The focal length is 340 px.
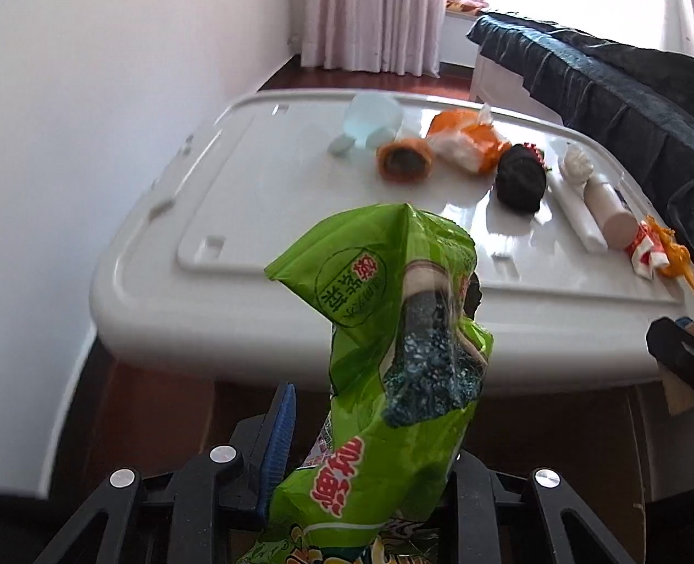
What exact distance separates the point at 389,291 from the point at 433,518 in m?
0.06

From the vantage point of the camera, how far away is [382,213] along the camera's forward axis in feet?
0.28

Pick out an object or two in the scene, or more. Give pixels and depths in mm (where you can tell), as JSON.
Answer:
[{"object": "green snack bag", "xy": [389, 371]}, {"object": "white plastic lid", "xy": [279, 184], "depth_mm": 299}]

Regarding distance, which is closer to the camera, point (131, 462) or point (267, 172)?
point (267, 172)

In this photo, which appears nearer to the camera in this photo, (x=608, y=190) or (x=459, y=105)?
(x=608, y=190)

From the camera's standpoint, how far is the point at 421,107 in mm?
446

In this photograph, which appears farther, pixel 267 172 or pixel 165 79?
pixel 165 79

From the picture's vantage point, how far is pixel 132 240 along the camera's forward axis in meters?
0.25

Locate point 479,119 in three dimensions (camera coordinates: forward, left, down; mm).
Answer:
(322, -147, -182)

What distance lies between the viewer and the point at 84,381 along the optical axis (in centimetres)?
46.7

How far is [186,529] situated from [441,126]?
15.09 inches

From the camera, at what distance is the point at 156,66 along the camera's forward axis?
58.5cm

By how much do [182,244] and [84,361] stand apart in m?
0.45

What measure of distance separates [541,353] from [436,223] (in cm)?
16.0

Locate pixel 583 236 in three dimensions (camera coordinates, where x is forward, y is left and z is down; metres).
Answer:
(0.258, -0.222, -0.047)

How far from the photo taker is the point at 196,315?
0.20 meters

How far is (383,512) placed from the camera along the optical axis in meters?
0.06

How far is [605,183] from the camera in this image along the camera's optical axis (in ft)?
0.90
